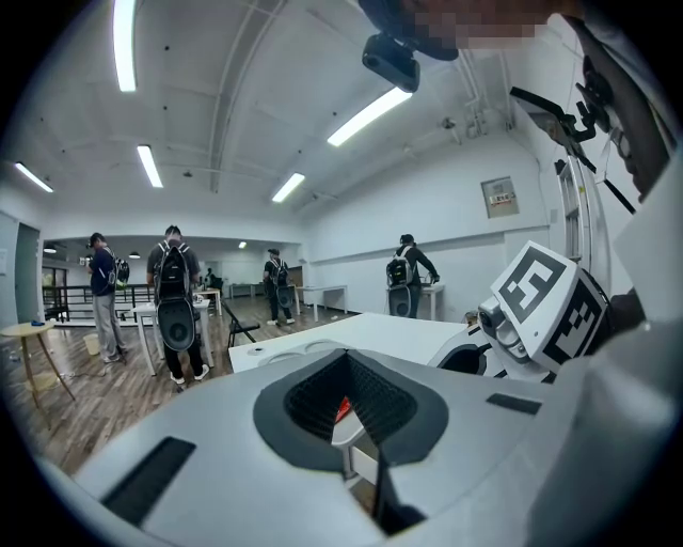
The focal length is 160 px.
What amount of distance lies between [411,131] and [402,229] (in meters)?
1.64

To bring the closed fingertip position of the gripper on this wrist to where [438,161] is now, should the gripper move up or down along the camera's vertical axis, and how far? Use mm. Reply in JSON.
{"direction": "up", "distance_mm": 1782}

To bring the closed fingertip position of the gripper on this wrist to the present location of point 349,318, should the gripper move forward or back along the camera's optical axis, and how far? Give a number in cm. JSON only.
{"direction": "forward", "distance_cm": 77.6}

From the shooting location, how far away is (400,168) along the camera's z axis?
2.57 m

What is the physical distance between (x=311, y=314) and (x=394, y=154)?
150.86 inches

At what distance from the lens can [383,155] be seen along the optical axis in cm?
239.6

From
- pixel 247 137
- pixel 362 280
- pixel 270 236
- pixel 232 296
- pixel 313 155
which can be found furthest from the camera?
pixel 232 296

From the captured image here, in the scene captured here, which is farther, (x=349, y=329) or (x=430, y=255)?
(x=430, y=255)

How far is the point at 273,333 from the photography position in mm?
2595

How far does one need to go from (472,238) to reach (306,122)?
3.04 metres

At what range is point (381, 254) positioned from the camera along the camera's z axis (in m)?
3.12

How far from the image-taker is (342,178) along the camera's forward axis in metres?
3.19

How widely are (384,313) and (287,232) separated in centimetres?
340.5

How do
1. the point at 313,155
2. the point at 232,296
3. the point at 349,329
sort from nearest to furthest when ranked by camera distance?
the point at 349,329 → the point at 313,155 → the point at 232,296

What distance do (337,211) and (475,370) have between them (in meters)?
3.99

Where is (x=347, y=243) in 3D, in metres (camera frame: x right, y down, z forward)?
(0.080, -0.596, 3.644)

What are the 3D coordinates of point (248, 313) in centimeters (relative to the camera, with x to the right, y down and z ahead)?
(-257.0, 119.6, 388.0)

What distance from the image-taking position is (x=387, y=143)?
7.558 ft

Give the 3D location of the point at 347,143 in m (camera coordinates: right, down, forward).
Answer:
(0.061, -2.176, 2.381)

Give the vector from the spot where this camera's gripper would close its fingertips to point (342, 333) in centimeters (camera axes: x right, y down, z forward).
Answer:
(-1.6, 22.6, 55.7)

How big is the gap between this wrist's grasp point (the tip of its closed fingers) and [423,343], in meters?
0.51

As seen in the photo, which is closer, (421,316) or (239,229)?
(421,316)

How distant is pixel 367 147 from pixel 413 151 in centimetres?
79.9

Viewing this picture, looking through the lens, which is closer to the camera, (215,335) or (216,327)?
(215,335)

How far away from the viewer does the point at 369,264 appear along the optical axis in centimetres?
332.9

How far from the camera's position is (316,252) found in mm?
4509

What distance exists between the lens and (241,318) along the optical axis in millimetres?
3388
